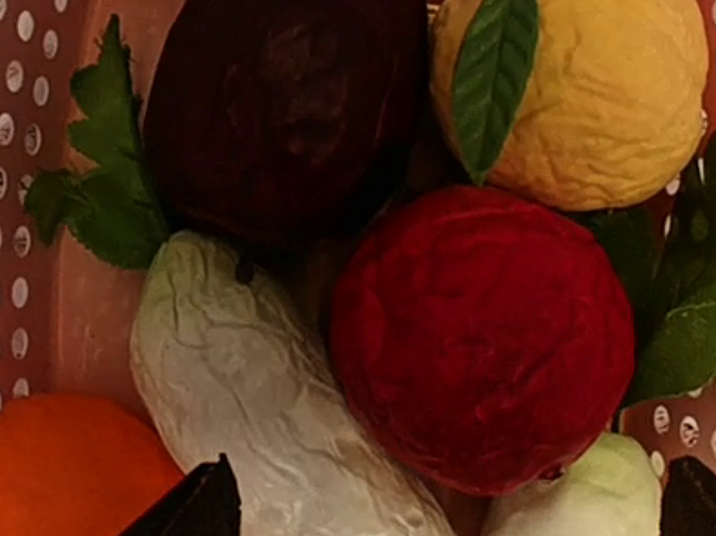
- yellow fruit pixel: (596, 68)
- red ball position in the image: (477, 342)
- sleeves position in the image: Sleeves not found
